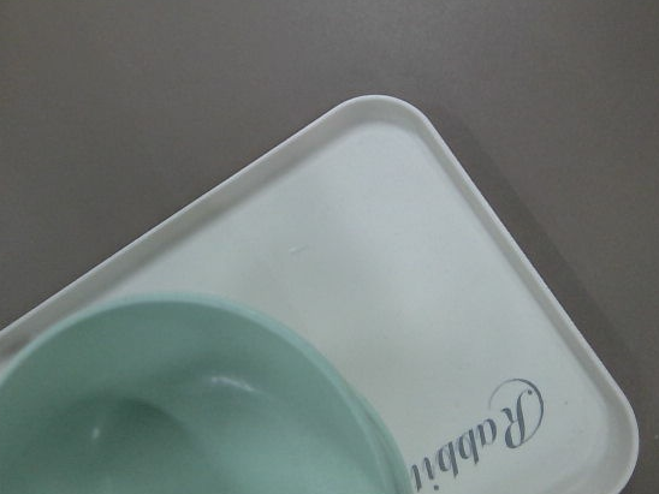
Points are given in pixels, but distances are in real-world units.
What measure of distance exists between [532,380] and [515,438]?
0.091ft

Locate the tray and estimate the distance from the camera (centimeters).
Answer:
[443, 247], 27.4 centimeters

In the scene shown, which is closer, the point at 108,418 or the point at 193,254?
the point at 108,418

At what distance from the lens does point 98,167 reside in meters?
0.313

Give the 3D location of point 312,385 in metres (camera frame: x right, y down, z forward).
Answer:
(-0.007, 0.056, 0.226)

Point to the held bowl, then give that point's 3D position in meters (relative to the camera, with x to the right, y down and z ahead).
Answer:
(167,424), at (-0.065, 0.071, 0.227)

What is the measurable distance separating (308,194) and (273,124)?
4.4cm

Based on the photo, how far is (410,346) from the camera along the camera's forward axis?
0.892 feet

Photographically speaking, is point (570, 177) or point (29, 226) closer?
point (570, 177)

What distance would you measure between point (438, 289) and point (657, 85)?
14.6cm

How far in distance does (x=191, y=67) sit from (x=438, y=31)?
0.446ft

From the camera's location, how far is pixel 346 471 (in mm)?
213

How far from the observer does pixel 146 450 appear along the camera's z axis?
22.5 centimetres

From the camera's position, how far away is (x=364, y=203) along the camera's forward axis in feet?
0.928

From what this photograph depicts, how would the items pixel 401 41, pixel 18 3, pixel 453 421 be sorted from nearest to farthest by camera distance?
pixel 453 421 → pixel 401 41 → pixel 18 3

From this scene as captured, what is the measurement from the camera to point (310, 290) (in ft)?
0.930

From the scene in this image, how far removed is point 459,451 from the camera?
0.863 ft

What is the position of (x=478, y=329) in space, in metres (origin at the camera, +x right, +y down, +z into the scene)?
(0.072, 0.040, 0.267)

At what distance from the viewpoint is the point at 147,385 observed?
0.730 feet
